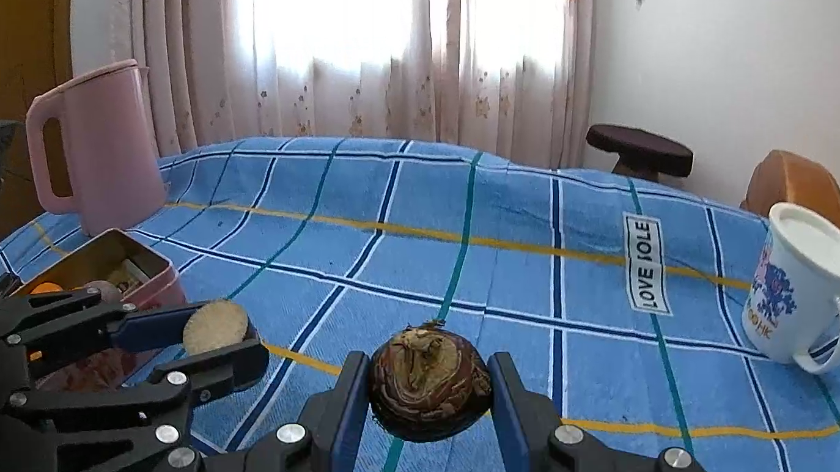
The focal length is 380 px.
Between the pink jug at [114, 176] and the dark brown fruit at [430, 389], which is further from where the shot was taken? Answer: the pink jug
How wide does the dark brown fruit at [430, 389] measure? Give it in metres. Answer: 0.036 metres
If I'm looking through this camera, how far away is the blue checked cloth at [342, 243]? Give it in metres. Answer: 0.319 metres
